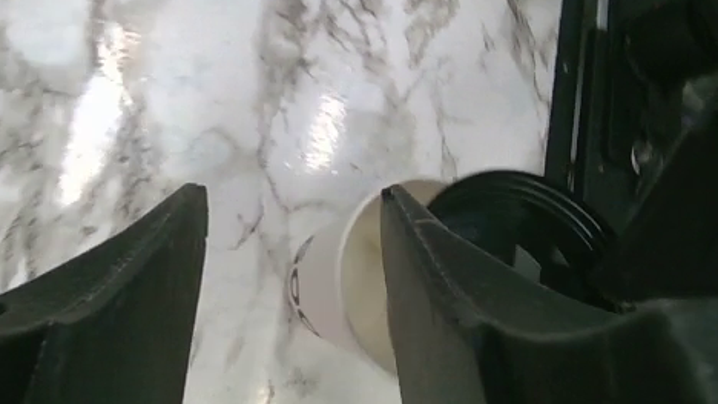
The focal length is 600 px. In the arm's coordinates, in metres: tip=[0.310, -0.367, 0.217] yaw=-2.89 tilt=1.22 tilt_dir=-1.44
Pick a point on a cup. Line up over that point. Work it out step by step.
Cup: at (338, 298)
Going straight down, the gripper lands at: (185, 267)
Gap right in the picture ≈ 0.048 m
Gap up in the picture ≈ -0.019 m
Picture right, in the arm's axes = (cos(yaw), sin(yaw)) = (cos(-2.89), sin(-2.89)) = (-0.969, -0.249)
Picture up, in the arm's axes = (-sin(yaw), cos(yaw)) = (0.249, -0.969)
Move = gap right · picture right + gap up · picture up = 0.048 · (-0.969, -0.249) + (-0.019) · (0.249, -0.969) = (-0.051, 0.006) m
New position = tip + move = (0.310, -0.367) + (-0.051, 0.006) = (0.259, -0.361) m
Length of the move = √((-0.051)² + 0.006²) = 0.051 m
Lined up to begin with (within 0.02 m)? 0.051 ≥ 0.02, so no
